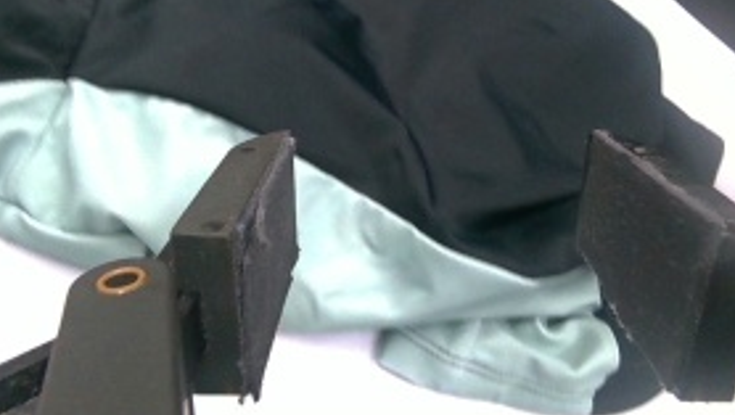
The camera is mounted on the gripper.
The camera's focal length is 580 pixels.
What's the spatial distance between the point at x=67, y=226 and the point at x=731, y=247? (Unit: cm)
approx. 19.0 cm
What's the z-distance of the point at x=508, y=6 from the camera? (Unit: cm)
approx. 27.8 cm
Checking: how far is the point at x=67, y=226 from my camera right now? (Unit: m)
approx. 0.193 m
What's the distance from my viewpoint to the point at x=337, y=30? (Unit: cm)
approx. 25.6 cm
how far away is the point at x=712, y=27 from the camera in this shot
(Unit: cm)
approx. 45.4 cm
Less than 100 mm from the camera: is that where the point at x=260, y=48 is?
nope
